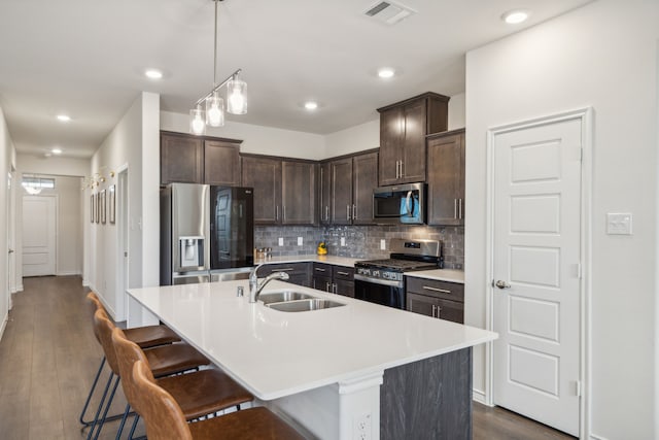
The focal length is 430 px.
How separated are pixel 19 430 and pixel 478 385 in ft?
10.1

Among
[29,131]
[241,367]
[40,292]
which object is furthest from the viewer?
[40,292]

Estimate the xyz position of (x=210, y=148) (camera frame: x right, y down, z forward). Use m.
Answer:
(-1.32, -0.79, 4.77)

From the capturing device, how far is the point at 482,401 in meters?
3.06

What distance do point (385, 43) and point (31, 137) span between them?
610cm

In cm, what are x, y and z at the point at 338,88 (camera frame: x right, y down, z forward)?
(8, -124, 403)

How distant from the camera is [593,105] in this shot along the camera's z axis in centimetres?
246

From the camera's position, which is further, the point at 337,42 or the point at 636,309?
the point at 337,42

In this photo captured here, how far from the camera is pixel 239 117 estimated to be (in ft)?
17.1

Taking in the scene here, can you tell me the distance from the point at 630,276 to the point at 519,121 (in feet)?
3.77

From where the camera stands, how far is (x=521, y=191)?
2.81m

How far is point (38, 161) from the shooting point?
8.38 m

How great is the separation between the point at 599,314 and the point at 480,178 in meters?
1.15

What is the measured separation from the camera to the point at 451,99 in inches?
167

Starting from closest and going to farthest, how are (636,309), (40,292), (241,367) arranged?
(241,367) < (636,309) < (40,292)

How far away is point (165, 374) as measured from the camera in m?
2.20

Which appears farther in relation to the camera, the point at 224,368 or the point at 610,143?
the point at 610,143

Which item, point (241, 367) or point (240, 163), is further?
point (240, 163)

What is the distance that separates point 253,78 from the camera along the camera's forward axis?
3.77m

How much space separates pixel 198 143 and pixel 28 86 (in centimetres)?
159

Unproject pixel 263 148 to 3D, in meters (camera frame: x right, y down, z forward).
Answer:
(-0.87, -0.93, 5.63)

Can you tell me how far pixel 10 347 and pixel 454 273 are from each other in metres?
4.58

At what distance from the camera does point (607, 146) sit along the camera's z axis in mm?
2412
